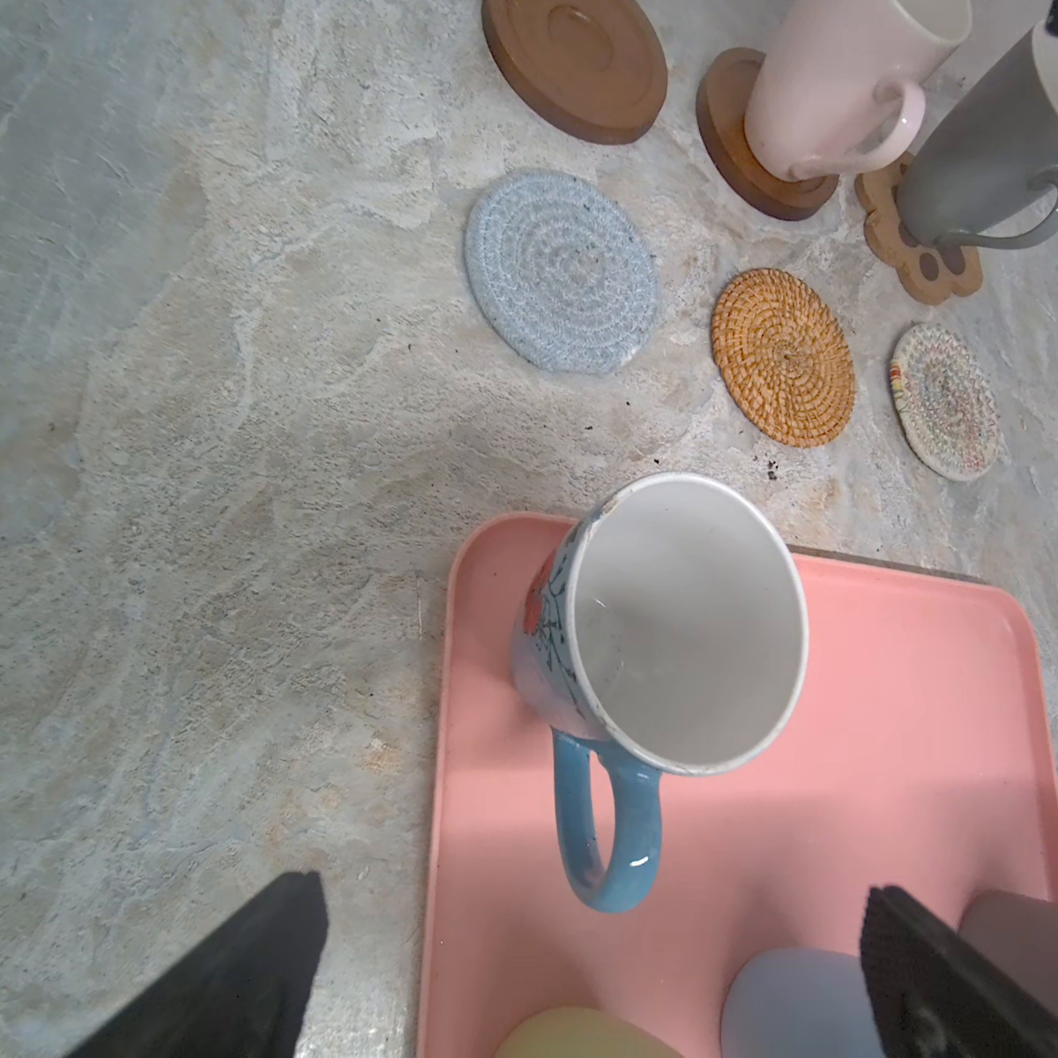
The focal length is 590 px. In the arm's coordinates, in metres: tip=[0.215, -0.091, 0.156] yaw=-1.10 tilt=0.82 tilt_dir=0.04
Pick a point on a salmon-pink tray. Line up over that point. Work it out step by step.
Salmon-pink tray: at (901, 787)
Where the gripper would land: (424, 807)
Offset right in the image ≈ 0.261 m
Offset up in the image ≈ -0.004 m
Image right, in the arm's axes = (cos(yaw), sin(yaw)) = (cos(-1.10), sin(-1.10)) = (0.454, -0.891)
Image up, in the arm's axes = (-sin(yaw), cos(yaw)) = (0.891, 0.454)
Move = offset right × image right + offset up × image up = 0.261 × (0.454, -0.891) + (-0.004) × (0.891, 0.454) = (0.115, -0.234) m
Goal = tip + move = (0.215, -0.091) + (0.115, -0.234) = (0.330, -0.325) m
Distance to move = √(0.115² + (-0.234)²) = 0.261 m
Lined up before the move (within 0.02 m)? 0.261 ≥ 0.02, so no
